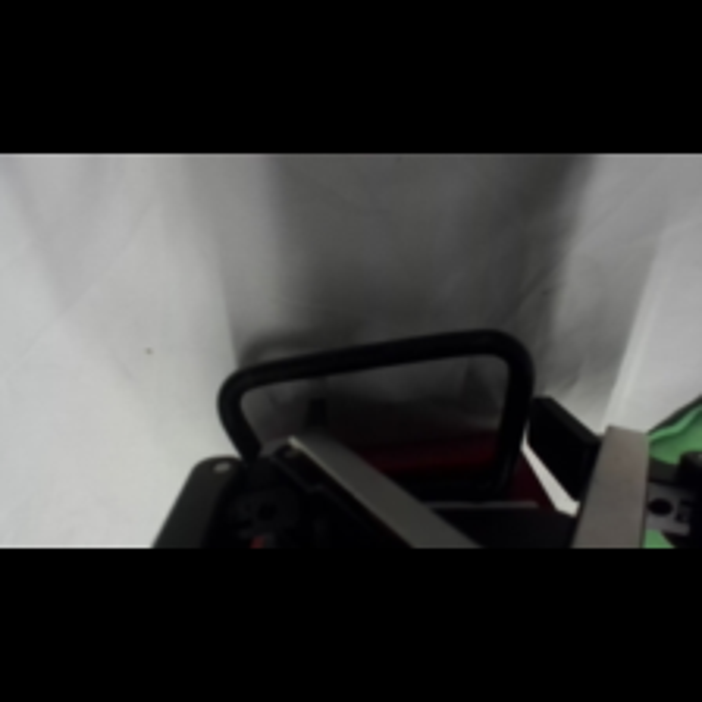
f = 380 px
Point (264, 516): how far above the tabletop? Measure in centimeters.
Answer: about 7.0 cm
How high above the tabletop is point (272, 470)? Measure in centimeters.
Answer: about 6.1 cm
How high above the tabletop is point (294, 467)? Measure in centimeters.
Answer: about 6.2 cm
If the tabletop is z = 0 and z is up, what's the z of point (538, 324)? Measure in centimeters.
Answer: about 0.0 cm
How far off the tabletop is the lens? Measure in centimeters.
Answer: about 13.9 cm
